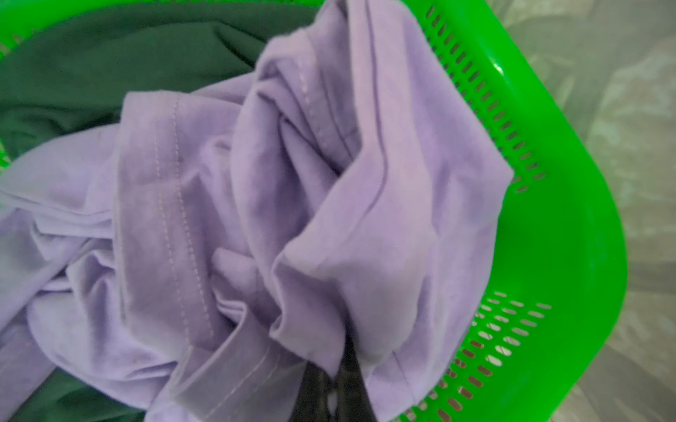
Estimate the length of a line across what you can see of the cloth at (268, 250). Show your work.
True size ≈ 20.2 cm
Opposite edges: (64, 369), (482, 127)
Apparent size = sqrt((482 - 64)^2 + (369 - 127)^2) = 483 px
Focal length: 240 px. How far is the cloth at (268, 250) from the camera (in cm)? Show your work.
Distance = focal length * true size / apparent size = 240 * 20.2 / 483 = 10.0 cm
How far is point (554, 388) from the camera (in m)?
0.11
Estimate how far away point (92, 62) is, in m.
0.10
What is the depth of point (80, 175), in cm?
10.1
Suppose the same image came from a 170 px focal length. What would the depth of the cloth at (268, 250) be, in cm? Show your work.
Distance = focal length * true size / apparent size = 170 * 20.2 / 483 = 7.1 cm
